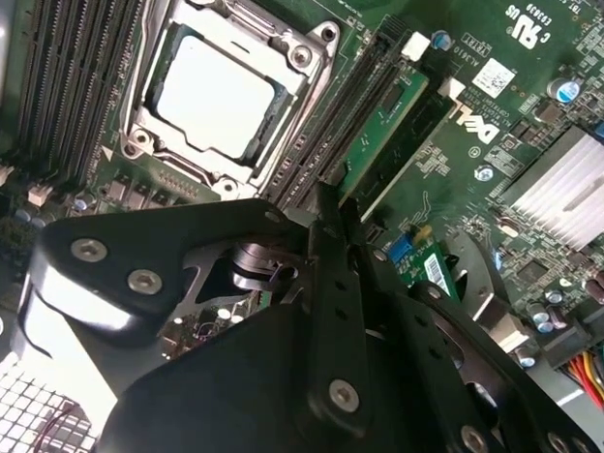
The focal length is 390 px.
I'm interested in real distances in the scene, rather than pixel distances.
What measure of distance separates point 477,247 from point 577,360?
0.11 m

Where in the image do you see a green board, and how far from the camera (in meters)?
(386, 132), 0.150 meters

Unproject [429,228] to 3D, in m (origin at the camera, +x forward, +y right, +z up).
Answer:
(0.186, 0.062, -0.001)

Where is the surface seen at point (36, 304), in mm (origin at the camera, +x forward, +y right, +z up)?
(73, -51, -15)

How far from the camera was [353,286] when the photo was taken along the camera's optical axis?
9.8cm

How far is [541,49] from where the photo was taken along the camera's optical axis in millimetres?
149

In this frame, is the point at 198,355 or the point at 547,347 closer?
the point at 198,355

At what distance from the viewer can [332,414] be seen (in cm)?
6.1

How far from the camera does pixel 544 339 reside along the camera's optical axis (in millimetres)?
215

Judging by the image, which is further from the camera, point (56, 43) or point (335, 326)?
point (56, 43)

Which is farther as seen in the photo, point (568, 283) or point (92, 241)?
point (568, 283)

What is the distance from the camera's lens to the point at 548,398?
9.4 centimetres

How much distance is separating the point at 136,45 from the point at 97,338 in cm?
13.7

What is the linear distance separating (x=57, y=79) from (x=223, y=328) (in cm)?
16.2

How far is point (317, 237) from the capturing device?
0.12 metres

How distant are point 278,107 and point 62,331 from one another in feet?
0.41

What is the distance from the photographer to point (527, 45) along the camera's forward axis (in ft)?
0.49

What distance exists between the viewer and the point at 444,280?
153mm
